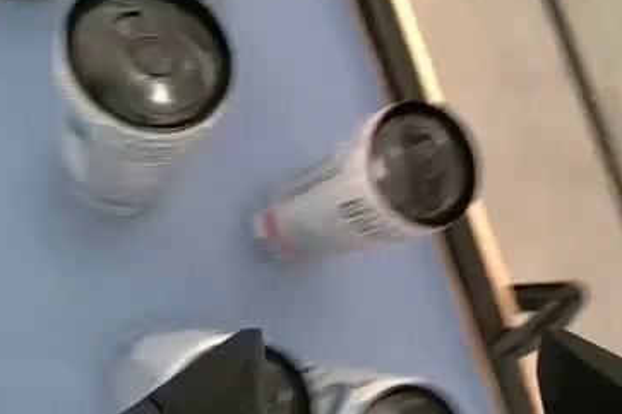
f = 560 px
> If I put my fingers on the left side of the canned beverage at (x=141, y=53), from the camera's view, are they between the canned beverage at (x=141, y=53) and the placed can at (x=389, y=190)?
no
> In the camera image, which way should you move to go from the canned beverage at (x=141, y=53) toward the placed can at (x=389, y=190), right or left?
right
